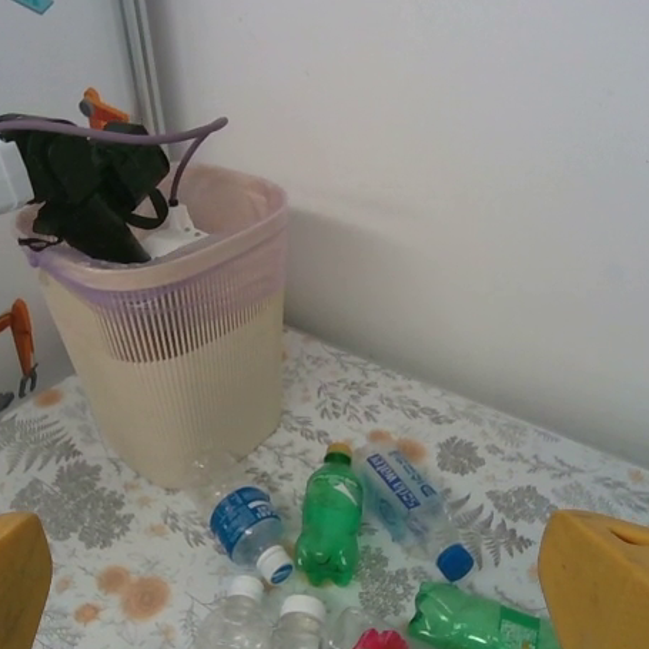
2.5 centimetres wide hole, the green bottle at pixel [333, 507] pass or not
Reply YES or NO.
NO

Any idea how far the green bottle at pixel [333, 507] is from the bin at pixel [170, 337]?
23.1 centimetres

